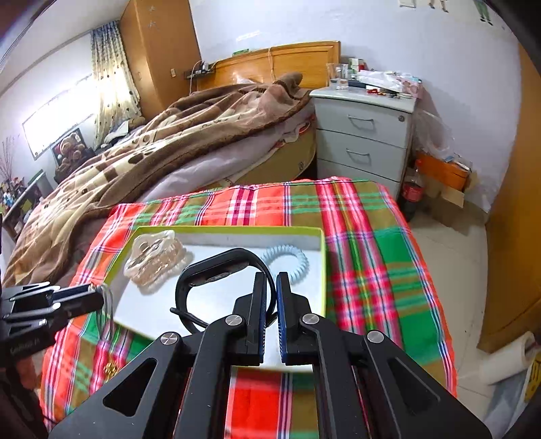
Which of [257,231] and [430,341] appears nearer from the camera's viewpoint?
[430,341]

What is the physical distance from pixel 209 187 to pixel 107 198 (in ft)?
1.090

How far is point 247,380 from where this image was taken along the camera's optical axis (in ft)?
0.500

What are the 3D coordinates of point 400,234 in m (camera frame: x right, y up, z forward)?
(0.175, -0.010, 0.238)

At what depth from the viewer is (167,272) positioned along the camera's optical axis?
0.833 feet

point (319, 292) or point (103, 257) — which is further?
point (103, 257)

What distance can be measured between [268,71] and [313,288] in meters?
1.427

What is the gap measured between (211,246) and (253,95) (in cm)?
93.4

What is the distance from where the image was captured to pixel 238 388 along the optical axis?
0.147m

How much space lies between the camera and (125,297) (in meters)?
0.230

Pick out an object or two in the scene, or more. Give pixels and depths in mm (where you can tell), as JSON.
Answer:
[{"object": "pale blue coil hair tie", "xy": [287, 260]}, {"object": "black wristband", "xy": [216, 270], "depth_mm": 126}, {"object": "grey nightstand", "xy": [365, 135], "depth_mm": 666}]

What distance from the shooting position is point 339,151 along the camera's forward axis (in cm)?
78.8

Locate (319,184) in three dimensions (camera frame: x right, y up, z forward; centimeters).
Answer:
(8.5, 7.1, 34.0)

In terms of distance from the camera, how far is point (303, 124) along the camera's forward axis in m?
0.790

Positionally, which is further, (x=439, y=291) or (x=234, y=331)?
(x=439, y=291)

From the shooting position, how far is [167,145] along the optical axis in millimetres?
564

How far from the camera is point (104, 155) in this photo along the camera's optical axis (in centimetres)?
105.3

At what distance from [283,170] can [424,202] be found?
73.6cm
